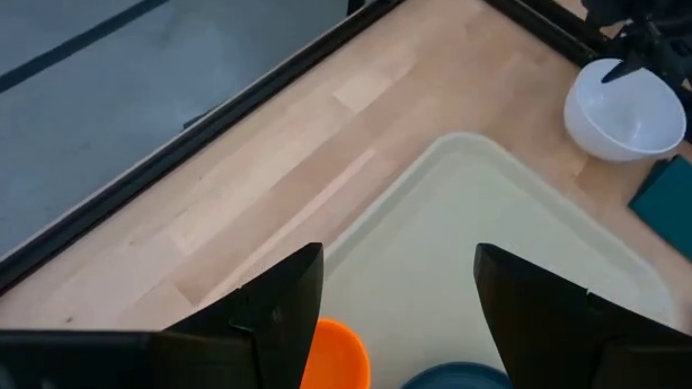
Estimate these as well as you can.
Query: Find the real distance, not the image one, between pixel column 165, row 56 and pixel column 294, row 8. In feet, please. Tell me briefly.
Result: Looks like 2.2 ft.
Query: Camera-to-pixel column 438, row 368 range? In feet, please. Tell me briefly.
Result: Around 1.2 ft.
Query: Camera-to-pixel column 165, row 56 range? In feet, please. Tell me briefly.
Result: 5.5 ft, roughly.
Query: More than 4 ft between the camera and pixel column 371, row 82? Reply YES or NO.
Result: NO
Query: Is it pixel column 294, row 8 or pixel column 38, row 183 that's closer to the camera? Answer in a sentence.
Result: Pixel column 38, row 183 is closest.
Query: Pixel column 171, row 121 and pixel column 27, row 259: which one is nearer to the camera? Answer in a sentence.
Result: The nearer one is pixel column 27, row 259.
